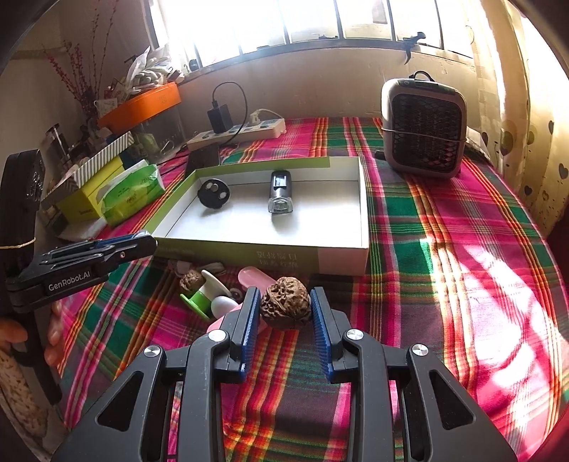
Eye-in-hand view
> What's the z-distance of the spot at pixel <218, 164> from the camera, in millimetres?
372 mm
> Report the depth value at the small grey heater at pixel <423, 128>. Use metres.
0.204 m
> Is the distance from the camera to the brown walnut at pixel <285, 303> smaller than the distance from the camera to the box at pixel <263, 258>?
yep
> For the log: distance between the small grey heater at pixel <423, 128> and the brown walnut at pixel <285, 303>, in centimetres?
26.0 cm
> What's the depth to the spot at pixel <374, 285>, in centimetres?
16.4 cm
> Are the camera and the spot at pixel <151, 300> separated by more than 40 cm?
nope
